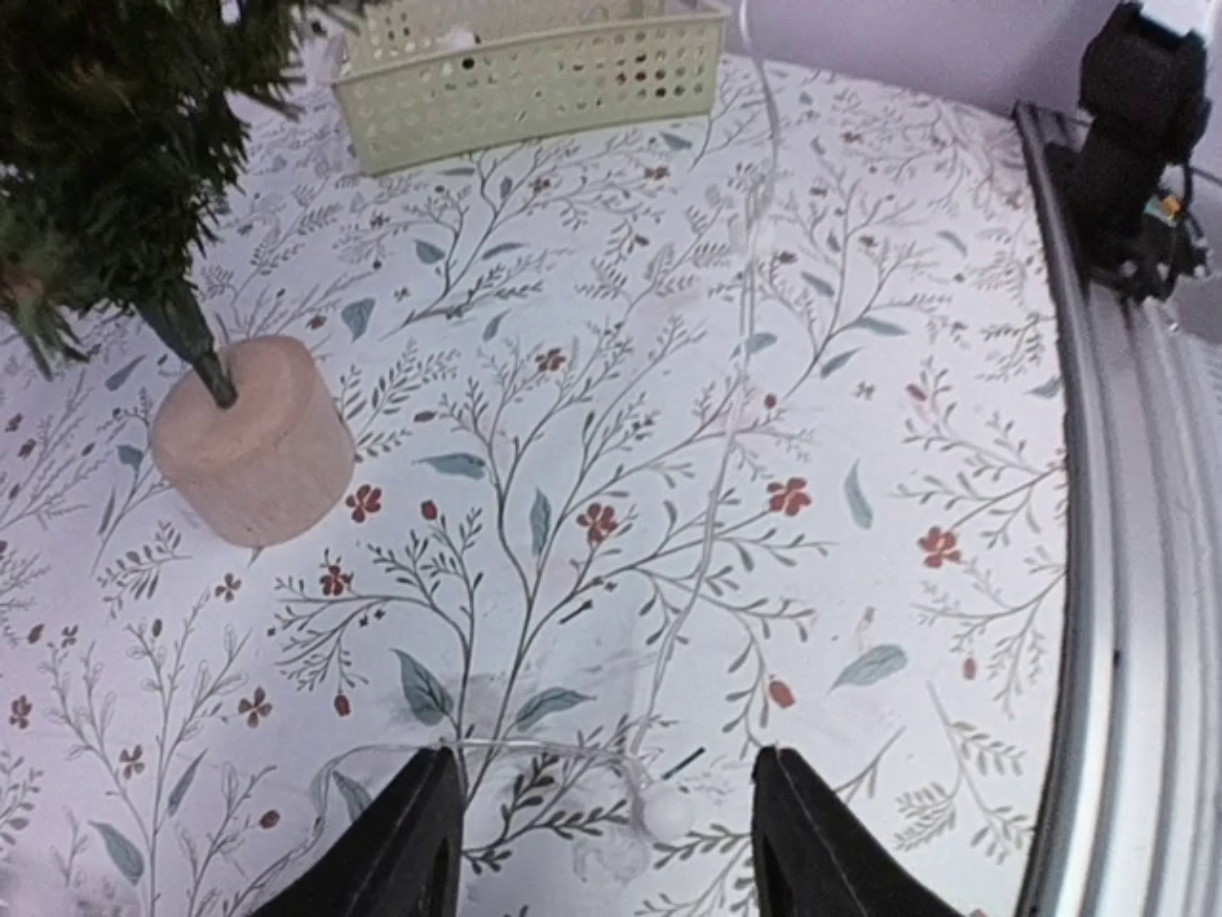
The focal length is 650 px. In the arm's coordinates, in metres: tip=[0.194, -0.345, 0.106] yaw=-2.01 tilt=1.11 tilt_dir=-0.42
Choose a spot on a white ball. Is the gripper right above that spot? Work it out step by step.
White ball: at (663, 810)
Where the gripper would land: (624, 829)
Offset right in the picture ≈ 0.012 m
Offset up in the picture ≈ 0.006 m
Picture right, in the arm's axes = (cos(yaw), sin(yaw)) = (cos(-2.01), sin(-2.01)) = (-0.425, -0.905)
Picture up, in the arm's axes = (-sin(yaw), cos(yaw)) = (0.905, -0.425)
Move = offset right × picture right + offset up × picture up = 0.012 × (-0.425, -0.905) + 0.006 × (0.905, -0.425) = (0.000, -0.013) m
New position = tip + move = (0.194, -0.345) + (0.000, -0.013) = (0.194, -0.358) m
Length of the move = √(0.000² + (-0.013)²) = 0.013 m
Lined up (within 0.02 m)? 0.013 < 0.02, so yes
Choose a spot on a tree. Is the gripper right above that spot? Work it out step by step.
Tree: at (146, 186)
Where the gripper would land: (624, 829)
Offset right in the picture ≈ -0.118 m
Offset up in the picture ≈ 0.118 m
Picture right, in the arm's axes = (cos(yaw), sin(yaw)) = (cos(-2.01), sin(-2.01)) = (-0.425, -0.905)
Picture up, in the arm's axes = (-sin(yaw), cos(yaw)) = (0.905, -0.425)
Move = offset right × picture right + offset up × picture up = -0.118 × (-0.425, -0.905) + 0.118 × (0.905, -0.425) = (0.157, 0.057) m
New position = tip + move = (0.194, -0.345) + (0.157, 0.057) = (0.351, -0.288) m
Length of the move = √(0.157² + 0.057²) = 0.167 m
Lined up (within 0.02 m)? 0.167 ≥ 0.02, so no
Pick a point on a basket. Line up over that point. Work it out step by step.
Basket: at (554, 65)
Where the gripper would land: (624, 829)
Offset right in the picture ≈ -0.037 m
Offset up in the picture ≈ 0.432 m
Picture right, in the arm's axes = (cos(yaw), sin(yaw)) = (cos(-2.01), sin(-2.01)) = (-0.425, -0.905)
Picture up, in the arm's axes = (-sin(yaw), cos(yaw)) = (0.905, -0.425)
Move = offset right × picture right + offset up × picture up = -0.037 × (-0.425, -0.905) + 0.432 × (0.905, -0.425) = (0.407, -0.150) m
New position = tip + move = (0.194, -0.345) + (0.407, -0.150) = (0.601, -0.495) m
Length of the move = √(0.407² + (-0.150)²) = 0.434 m
Lined up to begin with (within 0.02 m)? 0.434 ≥ 0.02, so no
